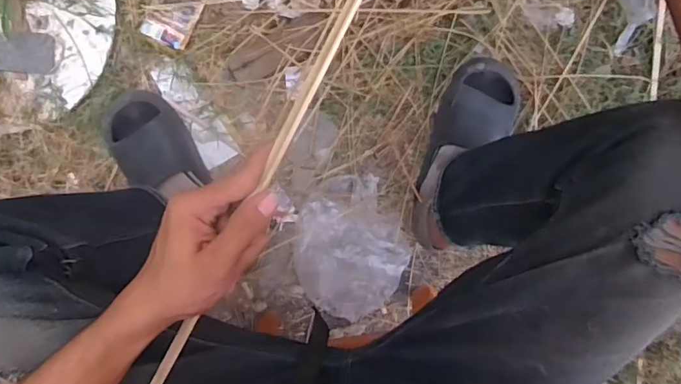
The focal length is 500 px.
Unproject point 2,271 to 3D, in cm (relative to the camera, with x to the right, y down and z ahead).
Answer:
(-25.8, 6.0, 38.1)

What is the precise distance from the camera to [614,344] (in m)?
0.402

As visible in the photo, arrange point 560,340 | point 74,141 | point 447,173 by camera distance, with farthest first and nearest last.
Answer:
point 74,141, point 447,173, point 560,340

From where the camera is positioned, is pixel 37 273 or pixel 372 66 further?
pixel 372 66

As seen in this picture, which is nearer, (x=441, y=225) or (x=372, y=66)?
(x=441, y=225)

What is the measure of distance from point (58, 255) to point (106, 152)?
404mm

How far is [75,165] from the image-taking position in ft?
2.668

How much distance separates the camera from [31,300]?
387 millimetres

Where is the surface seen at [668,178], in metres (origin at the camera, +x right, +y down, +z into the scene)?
(0.231, -0.010, 0.357)

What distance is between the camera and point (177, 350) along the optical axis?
0.390 m

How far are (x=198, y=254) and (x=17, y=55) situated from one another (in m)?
0.639

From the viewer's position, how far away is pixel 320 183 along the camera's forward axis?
82.3 centimetres

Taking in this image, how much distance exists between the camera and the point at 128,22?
2.550 ft

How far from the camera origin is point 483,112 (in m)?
0.789

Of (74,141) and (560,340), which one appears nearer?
(560,340)

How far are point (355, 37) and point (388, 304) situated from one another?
45.2 centimetres

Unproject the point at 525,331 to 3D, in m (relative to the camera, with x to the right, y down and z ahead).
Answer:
(0.161, 0.122, 0.436)

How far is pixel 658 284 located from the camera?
0.367 meters

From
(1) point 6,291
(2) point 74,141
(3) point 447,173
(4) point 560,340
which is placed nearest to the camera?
(1) point 6,291

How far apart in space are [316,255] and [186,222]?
451mm

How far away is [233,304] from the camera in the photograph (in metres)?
0.878

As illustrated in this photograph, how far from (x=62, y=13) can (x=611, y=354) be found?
2.780ft

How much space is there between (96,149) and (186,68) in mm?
195
